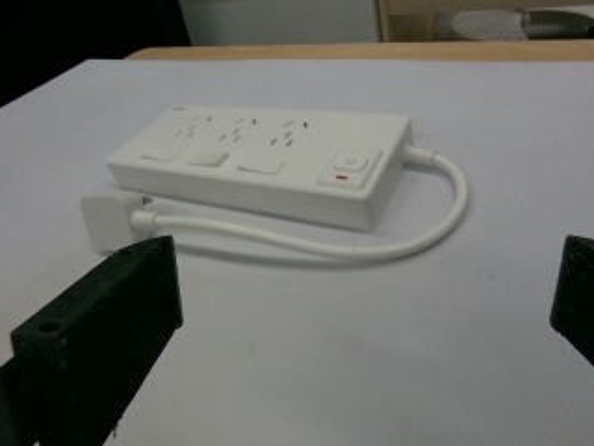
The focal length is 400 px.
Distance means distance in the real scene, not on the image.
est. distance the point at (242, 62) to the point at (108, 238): 298 mm.
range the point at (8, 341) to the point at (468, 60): 434 mm.
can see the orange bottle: 0.
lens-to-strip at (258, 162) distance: 258 mm.
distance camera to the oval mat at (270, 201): Not in this picture.
